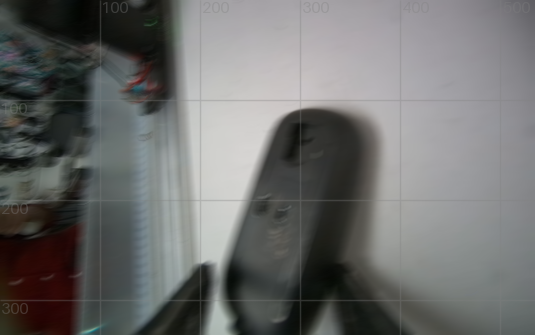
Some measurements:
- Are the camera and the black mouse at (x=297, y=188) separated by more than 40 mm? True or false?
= true
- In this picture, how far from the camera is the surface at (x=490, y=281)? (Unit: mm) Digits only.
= 63
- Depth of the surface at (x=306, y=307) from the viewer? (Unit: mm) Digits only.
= 77
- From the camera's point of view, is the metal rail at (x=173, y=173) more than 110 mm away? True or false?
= true
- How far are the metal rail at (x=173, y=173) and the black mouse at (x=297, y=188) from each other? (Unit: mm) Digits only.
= 173
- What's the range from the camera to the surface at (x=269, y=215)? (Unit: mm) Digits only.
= 91
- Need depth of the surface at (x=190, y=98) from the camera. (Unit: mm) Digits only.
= 196
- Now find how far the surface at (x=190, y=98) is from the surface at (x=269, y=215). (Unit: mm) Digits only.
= 160
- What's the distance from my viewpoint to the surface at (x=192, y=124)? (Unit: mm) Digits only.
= 190
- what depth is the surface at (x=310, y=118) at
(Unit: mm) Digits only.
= 89
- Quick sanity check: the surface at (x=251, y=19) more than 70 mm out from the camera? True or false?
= true
